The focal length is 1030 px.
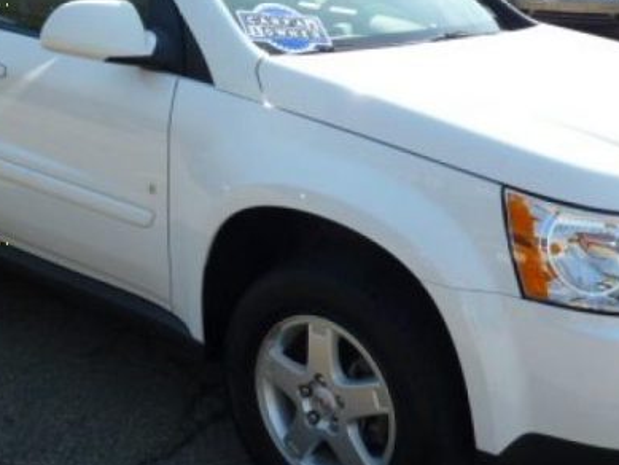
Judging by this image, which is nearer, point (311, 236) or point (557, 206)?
point (557, 206)

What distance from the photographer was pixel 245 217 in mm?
2984

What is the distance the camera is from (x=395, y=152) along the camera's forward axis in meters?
2.63

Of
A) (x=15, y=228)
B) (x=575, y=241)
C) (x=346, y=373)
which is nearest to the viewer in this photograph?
(x=575, y=241)

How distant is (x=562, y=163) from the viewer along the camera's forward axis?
8.09ft

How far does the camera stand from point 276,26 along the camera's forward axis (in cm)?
313

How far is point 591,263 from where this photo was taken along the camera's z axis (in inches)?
95.9

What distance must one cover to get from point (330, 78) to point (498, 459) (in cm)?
110

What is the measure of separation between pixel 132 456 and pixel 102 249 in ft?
2.22

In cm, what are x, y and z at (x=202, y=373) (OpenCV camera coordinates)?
(-41, 54, 398)

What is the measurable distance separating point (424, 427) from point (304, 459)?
530 mm

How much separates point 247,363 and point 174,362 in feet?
3.57

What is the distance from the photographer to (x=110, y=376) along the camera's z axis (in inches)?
155

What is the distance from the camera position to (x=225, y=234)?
3048mm

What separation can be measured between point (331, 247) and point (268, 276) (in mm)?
201

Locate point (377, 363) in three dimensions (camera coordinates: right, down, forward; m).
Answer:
(0.18, 0.34, 2.70)

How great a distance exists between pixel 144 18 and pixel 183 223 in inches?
26.8

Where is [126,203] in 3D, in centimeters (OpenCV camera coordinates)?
(-58, -9, 326)

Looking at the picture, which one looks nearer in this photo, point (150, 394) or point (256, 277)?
point (256, 277)

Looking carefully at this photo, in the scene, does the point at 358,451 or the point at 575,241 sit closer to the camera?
the point at 575,241

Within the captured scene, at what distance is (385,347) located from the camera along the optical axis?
8.68ft

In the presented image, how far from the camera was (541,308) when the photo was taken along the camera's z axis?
2434 mm

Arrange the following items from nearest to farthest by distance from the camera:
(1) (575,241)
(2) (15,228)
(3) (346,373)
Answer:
(1) (575,241), (3) (346,373), (2) (15,228)
